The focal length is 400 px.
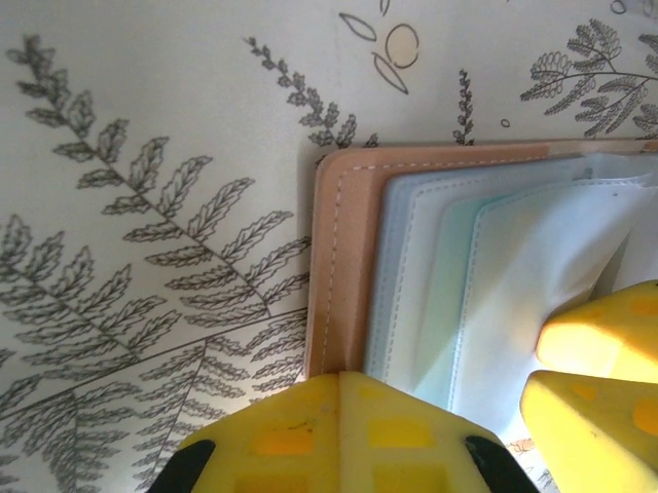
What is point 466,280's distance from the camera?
97 millimetres

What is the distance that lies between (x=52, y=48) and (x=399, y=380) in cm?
9.2

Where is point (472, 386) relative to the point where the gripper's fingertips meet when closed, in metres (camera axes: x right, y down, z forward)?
(0.039, 0.007, 0.023)

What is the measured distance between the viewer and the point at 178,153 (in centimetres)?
6.2

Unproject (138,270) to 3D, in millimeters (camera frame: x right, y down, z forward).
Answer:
(-32, 4, 66)

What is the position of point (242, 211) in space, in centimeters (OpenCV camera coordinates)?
(-1.6, -0.6, 7.0)

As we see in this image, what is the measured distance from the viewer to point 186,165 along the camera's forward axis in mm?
63

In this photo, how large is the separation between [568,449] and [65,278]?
0.106m

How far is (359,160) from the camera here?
7.5cm

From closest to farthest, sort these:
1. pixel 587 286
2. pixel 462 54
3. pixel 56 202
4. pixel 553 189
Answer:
pixel 56 202 < pixel 462 54 < pixel 553 189 < pixel 587 286

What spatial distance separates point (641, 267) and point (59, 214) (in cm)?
17.8

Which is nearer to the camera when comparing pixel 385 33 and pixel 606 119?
pixel 385 33

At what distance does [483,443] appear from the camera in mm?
61

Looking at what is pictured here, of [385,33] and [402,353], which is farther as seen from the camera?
[402,353]

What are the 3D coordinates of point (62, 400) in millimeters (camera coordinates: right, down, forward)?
(-46, 26, 68)

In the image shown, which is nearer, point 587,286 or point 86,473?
point 86,473

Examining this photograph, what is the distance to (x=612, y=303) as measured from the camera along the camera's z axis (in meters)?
0.119

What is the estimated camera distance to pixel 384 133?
0.077 metres

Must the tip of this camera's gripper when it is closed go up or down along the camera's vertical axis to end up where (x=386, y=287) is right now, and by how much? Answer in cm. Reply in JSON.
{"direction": "up", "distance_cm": 2.6}

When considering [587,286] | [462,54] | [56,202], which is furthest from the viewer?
[587,286]

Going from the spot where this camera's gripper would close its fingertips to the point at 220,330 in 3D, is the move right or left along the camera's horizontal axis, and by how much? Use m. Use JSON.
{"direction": "left", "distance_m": 0.023}

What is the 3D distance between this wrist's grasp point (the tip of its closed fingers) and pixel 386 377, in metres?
0.012

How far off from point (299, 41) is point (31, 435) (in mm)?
80

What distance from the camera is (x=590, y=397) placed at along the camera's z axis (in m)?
0.088

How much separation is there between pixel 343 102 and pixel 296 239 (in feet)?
0.088

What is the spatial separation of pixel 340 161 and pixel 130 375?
54mm

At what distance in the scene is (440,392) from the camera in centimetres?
11.0
